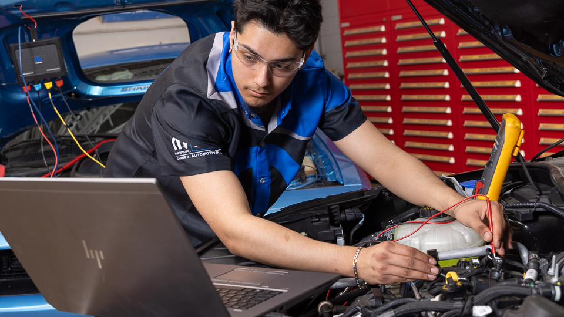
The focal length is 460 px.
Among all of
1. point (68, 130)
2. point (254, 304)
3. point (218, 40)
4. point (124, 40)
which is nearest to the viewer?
point (254, 304)

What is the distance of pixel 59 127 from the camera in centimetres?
248

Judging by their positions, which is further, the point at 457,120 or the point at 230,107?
the point at 457,120

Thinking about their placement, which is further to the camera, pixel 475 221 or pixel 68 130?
pixel 68 130

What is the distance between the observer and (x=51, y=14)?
1834 millimetres

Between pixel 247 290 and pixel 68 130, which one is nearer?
pixel 247 290

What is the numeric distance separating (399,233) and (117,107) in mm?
1971

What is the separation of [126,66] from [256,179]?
1.59 metres

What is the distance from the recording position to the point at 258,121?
125 cm

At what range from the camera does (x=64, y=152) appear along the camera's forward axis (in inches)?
89.0

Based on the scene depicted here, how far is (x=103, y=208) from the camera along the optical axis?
0.63 metres

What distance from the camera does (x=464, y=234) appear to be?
3.37 feet

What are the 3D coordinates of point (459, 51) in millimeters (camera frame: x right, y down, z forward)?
(1347, -808, 3504)

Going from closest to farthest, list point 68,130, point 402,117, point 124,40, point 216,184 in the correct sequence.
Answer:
1. point 216,184
2. point 68,130
3. point 402,117
4. point 124,40

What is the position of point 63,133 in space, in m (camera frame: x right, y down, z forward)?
(-1.15, -0.13, 2.45)

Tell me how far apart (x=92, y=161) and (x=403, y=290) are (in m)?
1.70

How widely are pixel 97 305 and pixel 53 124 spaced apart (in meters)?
1.98

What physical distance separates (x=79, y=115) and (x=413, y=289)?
2.14 metres

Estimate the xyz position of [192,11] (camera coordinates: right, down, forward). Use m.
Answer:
(-0.39, -0.64, 2.02)

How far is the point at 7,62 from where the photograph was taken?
6.26 feet

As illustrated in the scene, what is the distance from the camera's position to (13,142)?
234cm

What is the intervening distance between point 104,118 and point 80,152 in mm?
357

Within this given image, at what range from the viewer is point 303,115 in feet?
4.51
